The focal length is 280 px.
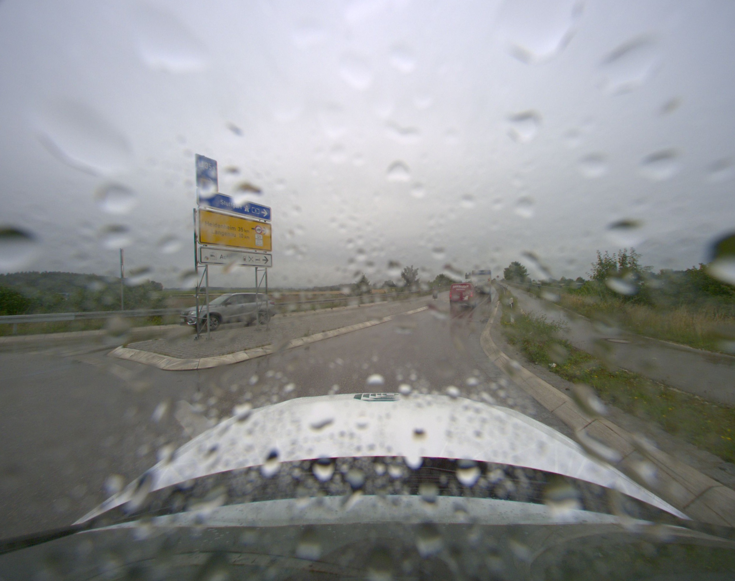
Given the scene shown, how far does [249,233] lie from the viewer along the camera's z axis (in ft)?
29.6

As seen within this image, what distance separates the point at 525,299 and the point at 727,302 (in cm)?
1461

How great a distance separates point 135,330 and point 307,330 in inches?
376

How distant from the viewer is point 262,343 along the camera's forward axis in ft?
24.0

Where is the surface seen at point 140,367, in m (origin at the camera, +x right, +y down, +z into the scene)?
(-5.28, 1.76, 6.26)

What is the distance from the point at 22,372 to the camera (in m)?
5.86

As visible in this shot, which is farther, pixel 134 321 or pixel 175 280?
pixel 134 321

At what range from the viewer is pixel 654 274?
16.3 meters

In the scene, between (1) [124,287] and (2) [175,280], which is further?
(1) [124,287]

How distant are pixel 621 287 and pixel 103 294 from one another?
32182 mm

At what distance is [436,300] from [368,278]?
1359 cm

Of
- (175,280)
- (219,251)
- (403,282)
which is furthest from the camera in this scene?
(403,282)

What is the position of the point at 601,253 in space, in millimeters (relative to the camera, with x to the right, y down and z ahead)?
(15355, -2352, 18427)

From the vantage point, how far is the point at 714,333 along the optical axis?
6434 mm

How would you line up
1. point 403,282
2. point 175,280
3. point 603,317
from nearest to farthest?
point 175,280 → point 603,317 → point 403,282

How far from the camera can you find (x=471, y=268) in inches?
1595

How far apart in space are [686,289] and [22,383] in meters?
22.5

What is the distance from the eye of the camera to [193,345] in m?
7.30

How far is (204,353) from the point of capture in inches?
246

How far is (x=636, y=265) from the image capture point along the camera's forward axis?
17109mm

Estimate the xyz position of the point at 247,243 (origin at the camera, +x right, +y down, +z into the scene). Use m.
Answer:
(-4.06, -1.45, 8.89)

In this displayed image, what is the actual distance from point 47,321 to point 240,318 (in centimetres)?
751

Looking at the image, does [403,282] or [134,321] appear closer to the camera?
[134,321]
